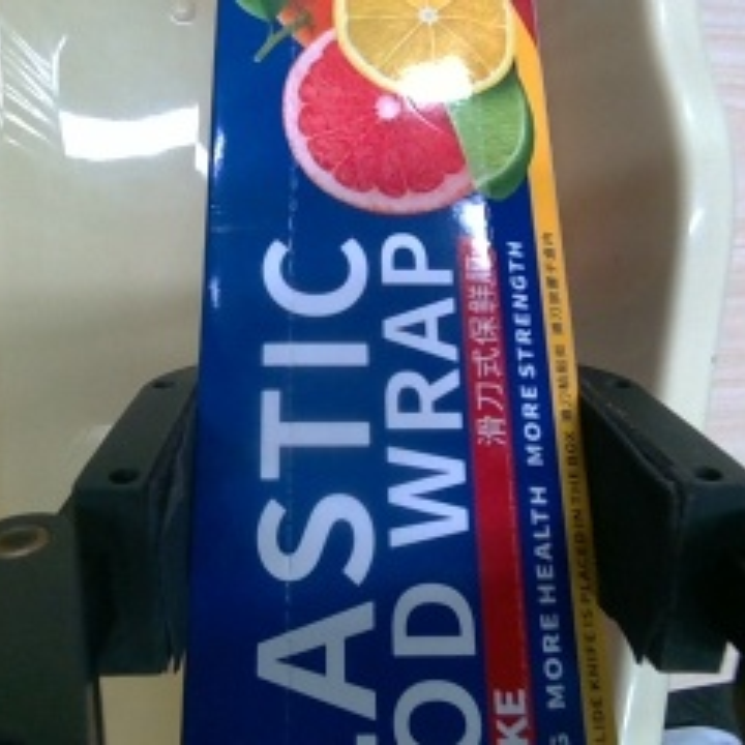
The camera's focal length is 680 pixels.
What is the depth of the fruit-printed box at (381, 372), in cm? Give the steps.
True size ≈ 4.8 cm
Edges: (203, 372), (572, 372)
Size in pixels = 572 − 203 = 369 px
Distance from the camera = focal length × true size ÷ size in pixels = 680 × 4.8 ÷ 369 = 8.8 cm
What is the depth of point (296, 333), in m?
0.088
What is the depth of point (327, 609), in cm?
8.1
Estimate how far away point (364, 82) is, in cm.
9.5
